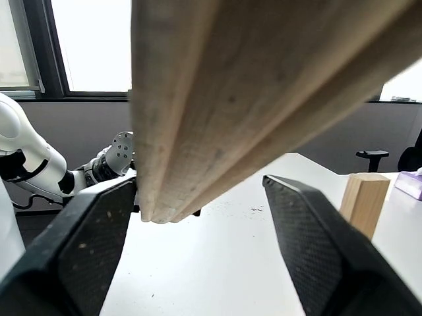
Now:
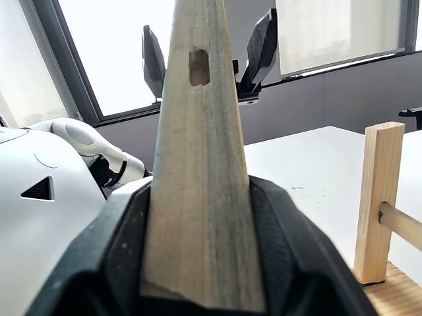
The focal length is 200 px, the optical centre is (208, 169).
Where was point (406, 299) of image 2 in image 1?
out of view
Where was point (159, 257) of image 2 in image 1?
moved
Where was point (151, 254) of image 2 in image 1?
moved
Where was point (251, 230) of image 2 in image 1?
moved
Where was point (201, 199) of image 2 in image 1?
moved
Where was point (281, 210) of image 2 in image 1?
on the gripper
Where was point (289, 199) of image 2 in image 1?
on the gripper
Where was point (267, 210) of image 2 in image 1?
on the gripper
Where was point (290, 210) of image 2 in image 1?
on the gripper
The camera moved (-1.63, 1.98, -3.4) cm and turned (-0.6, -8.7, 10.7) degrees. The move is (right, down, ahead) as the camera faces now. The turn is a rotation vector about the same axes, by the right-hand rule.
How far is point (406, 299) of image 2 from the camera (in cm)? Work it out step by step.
Same point in image 1: out of view, so can't triangulate
Depth by eye ≈ 23.7 cm
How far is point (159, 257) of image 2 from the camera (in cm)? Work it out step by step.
Same point in image 1: it moved, so can't triangulate
Depth by eye ≈ 7.1 cm
